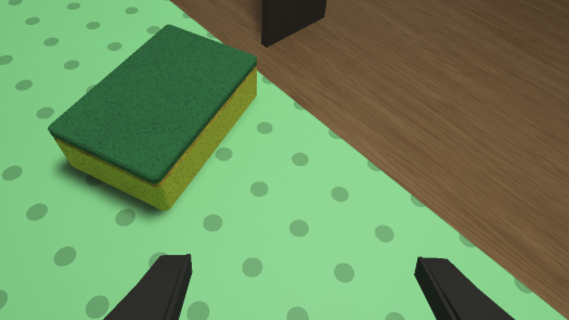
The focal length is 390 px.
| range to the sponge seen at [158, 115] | 0.21 meters |
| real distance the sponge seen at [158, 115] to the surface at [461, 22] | 1.97 meters |
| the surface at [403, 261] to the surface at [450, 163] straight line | 1.24 meters |
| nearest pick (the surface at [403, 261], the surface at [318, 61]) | The surface at [403, 261] |
